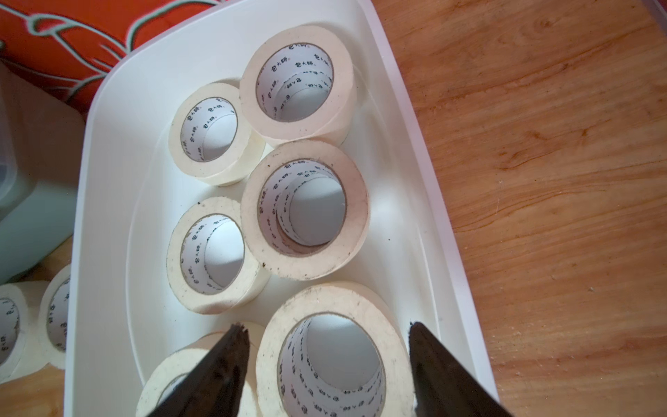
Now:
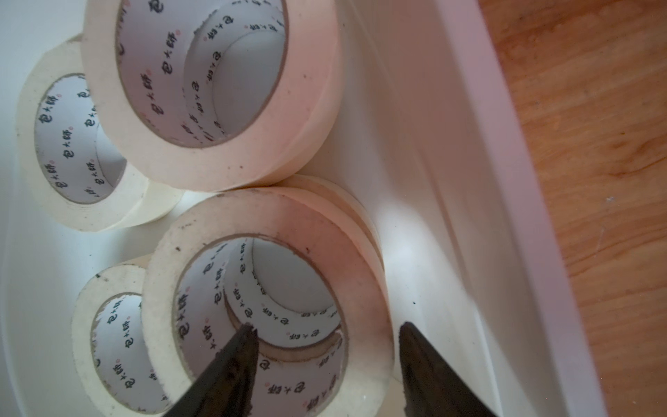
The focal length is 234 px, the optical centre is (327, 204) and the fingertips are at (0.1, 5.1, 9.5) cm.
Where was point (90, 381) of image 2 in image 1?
[174, 274]
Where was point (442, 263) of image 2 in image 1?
[408, 214]
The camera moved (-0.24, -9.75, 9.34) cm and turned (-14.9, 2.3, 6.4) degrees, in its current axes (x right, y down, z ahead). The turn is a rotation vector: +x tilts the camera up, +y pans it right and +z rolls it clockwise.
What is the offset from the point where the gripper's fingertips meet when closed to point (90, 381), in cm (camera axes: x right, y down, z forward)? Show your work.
In image 1: (174, 274)
Lens distortion: small
Without the rotation = (174, 274) rotated by (14.9, -2.3, -6.4) degrees = (174, 229)
Shift in y = 229 − 381 = -152 px
Pixels from centre = 229 − 204 = 25 px
Depth = (focal length × move down − pixels from centre × move ahead) ÷ shift = (234 × (-9.75) − 25 × 9.34) ÷ (-152) = (-2281.5 − 233.5) ÷ (-152) = -2515 ÷ (-152) = 16.5 cm
Right of the camera ≈ -16.8 cm
Down from the camera ≈ 11.7 cm
From the fingertips = (right, down, depth) − fingertips = (-16.8, 11.7, 16.5) − (0.1, 5.1, 9.5) = (-16.9, 6.6, 7.0) cm
Between the fingers? no
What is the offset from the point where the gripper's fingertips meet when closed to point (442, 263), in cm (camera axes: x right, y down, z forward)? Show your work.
In image 1: (408, 214)
Lens distortion: small
Without the rotation = (408, 214) rotated by (14.9, -2.3, -6.4) degrees = (397, 144)
Shift in y = 144 − 263 = -119 px
Pixels from centre = 144 − 204 = -60 px
Depth = (focal length × move down − pixels from centre × move ahead) ÷ shift = (234 × (-9.75) − (-60) × 9.34) ÷ (-119) = (-2281.5 − (-560.4)) ÷ (-119) = -1721.1 ÷ (-119) = 14.5 cm
Right of the camera ≈ 7.1 cm
Down from the camera ≈ 3.4 cm
From the fingertips = (right, down, depth) − fingertips = (7.1, 3.4, 14.5) − (0.1, 5.1, 9.5) = (7.0, -1.7, 5.0) cm
Between the fingers? no
